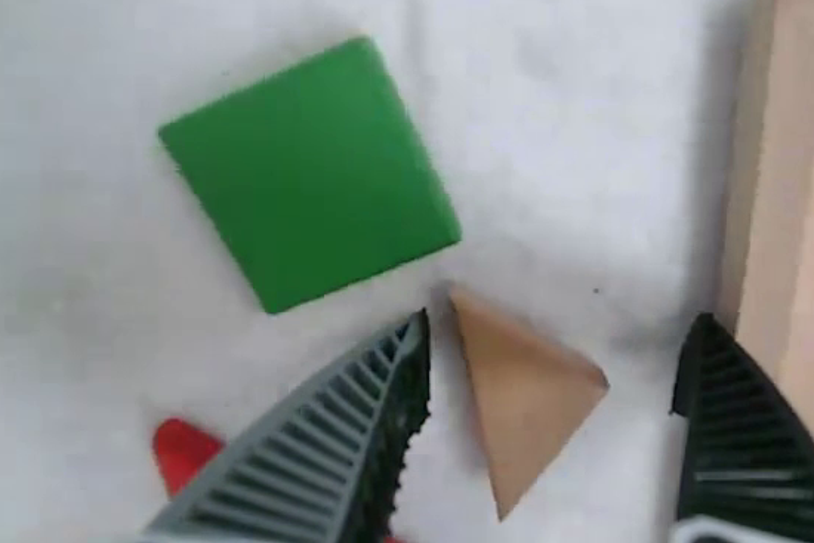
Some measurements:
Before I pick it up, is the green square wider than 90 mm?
No
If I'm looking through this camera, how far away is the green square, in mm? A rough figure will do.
104
